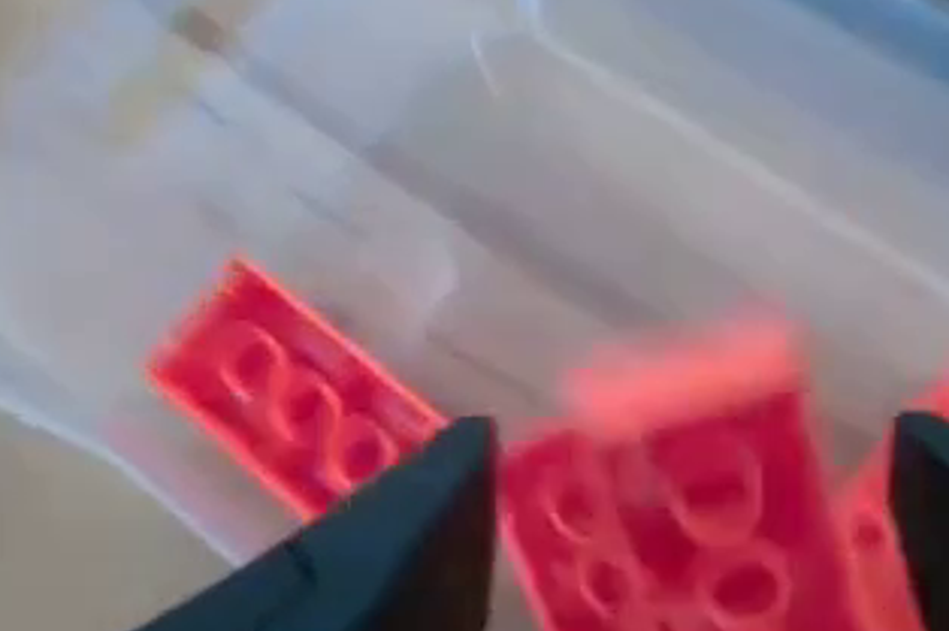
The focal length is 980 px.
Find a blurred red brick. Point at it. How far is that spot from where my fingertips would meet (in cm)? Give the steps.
Where the fingertips would meet: pixel (703, 451), depth ≈ 10.9 cm
Blurred red brick: pixel (690, 532), depth ≈ 14.8 cm
Ahead = object depth - fingertip depth = 14.8 - 10.9 = 3.9 cm
Right of the fingertips ≈ 0.2 cm
Down from the fingertips ≈ 1.9 cm
Straight-line distance = √(ahead² + right² + down²) = √(3.9² + 0.2² + 1.9²) = 4.3 cm
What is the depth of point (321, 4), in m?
0.263
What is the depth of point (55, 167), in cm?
25.4
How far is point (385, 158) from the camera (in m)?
0.245
